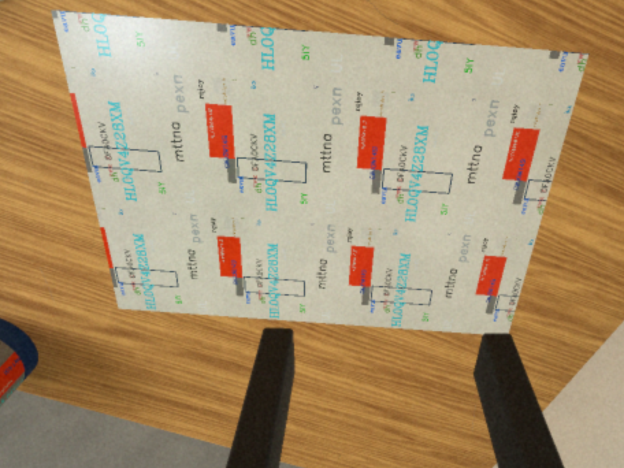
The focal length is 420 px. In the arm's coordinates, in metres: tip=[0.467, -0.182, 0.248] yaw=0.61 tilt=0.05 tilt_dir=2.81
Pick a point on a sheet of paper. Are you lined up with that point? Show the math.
Sheet of paper: at (315, 169)
Spot straight below the gripper: (380, 143)
Error right in the image ~ -0.040 m
Error up in the image ~ -0.019 m
Image right, in the arm's axes = (cos(yaw), sin(yaw)) = (cos(0.61), sin(0.61)) = (0.820, 0.573)
Image up, in the arm's axes = (-sin(yaw), cos(yaw)) = (-0.573, 0.820)
Move = error right * image right + error up * image up = -0.040 * (0.820, 0.573) + (-0.019) * (-0.573, 0.820) = (-0.022, -0.038) m
Target = tip + move = (0.467, -0.182) + (-0.022, -0.038) = (0.445, -0.220) m
Distance to move = sqrt((-0.022)**2 + (-0.038)**2) = 0.044 m
Lined up (within 0.02 m)? 0.044 >= 0.02, so no
